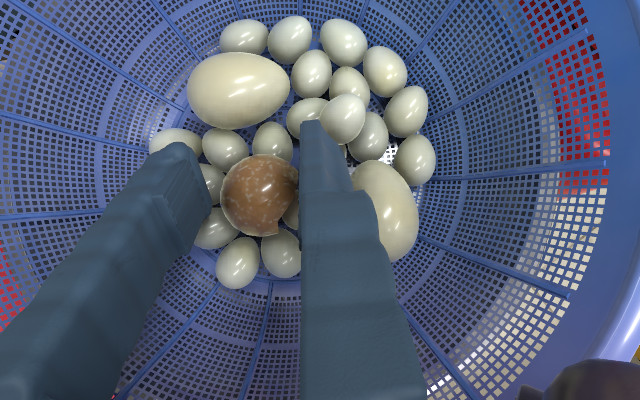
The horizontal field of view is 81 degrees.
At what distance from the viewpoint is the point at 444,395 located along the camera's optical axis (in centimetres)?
14.2

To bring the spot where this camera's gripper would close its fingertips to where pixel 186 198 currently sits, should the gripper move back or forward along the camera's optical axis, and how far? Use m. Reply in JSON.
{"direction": "back", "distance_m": 0.027}

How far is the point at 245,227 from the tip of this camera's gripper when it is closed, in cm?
4.8

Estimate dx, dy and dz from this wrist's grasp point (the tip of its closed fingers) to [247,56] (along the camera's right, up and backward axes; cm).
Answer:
(-3.0, 5.2, -0.5)

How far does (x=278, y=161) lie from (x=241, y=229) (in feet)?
0.132

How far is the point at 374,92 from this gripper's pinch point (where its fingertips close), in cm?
6.0

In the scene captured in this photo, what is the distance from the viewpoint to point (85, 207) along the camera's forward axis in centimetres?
20.7

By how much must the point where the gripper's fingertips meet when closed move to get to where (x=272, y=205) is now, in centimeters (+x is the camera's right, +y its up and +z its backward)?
(-1.6, -2.6, 0.5)

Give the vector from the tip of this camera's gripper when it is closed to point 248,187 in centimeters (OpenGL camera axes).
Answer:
(-2.7, -1.7, 0.6)

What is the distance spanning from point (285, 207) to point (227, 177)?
0.114ft

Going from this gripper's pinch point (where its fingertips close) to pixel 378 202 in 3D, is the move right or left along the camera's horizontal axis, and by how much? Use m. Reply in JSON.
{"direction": "right", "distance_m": 0.037}

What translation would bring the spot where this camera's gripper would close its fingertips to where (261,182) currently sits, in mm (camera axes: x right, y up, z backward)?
(-21, -14, 6)

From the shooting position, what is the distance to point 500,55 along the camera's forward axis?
0.173 meters

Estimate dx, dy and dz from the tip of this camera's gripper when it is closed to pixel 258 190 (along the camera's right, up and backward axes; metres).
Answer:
(-0.022, -0.018, 0.007)

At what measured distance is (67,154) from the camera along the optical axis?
7.93 inches

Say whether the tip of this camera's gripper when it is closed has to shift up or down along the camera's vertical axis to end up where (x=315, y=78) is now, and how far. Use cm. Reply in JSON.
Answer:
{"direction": "up", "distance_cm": 4.4}

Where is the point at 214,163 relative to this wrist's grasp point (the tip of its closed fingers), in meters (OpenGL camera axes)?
(-0.051, -0.003, -0.018)

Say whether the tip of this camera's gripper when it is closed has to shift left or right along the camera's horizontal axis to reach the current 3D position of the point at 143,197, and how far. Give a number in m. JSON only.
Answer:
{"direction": "left", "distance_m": 0.059}

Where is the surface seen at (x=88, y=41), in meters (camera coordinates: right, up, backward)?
(-0.116, 0.079, -0.189)

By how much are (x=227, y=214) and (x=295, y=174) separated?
41 millimetres
